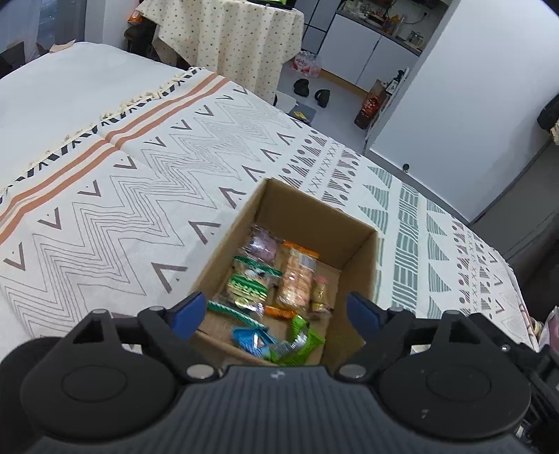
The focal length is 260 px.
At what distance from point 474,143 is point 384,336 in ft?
5.254

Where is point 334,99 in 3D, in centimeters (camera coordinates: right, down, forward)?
(48.4, -112.3, 194.6)

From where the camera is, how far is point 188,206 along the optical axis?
355 mm

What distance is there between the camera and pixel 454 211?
143.2cm

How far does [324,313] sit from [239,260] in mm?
117

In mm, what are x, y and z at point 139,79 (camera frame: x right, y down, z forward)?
(-367, -408, 533)

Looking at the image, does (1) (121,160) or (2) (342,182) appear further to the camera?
(2) (342,182)

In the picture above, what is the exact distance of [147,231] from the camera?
12.12 inches

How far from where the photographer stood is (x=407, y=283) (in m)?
0.402

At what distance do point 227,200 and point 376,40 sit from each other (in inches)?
95.99

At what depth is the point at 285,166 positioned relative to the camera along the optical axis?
0.495 m

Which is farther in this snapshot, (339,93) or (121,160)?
(339,93)

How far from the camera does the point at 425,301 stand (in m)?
0.387

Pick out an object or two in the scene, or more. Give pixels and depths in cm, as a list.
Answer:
- green-and-white packet (246, 288): 27.5 cm
- cardboard box (353, 224): 29.9 cm
- blue packet (252, 339): 23.8 cm
- patterned cloth (147, 182): 36.0 cm
- purple-tinted wrapper (262, 246): 31.4 cm

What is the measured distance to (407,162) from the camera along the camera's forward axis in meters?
1.410

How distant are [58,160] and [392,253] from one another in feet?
2.041

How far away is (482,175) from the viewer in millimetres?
1195

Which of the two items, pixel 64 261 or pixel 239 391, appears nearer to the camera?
pixel 239 391
